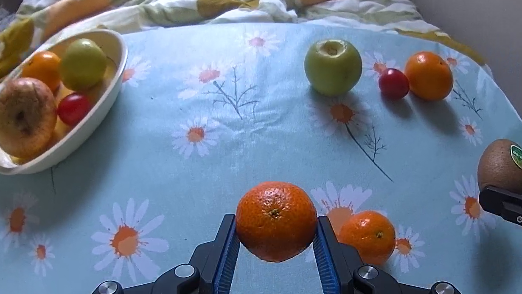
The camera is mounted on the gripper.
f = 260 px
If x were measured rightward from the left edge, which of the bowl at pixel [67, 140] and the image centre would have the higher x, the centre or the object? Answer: the centre
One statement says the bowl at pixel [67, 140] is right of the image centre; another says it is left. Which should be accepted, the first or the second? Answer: the second
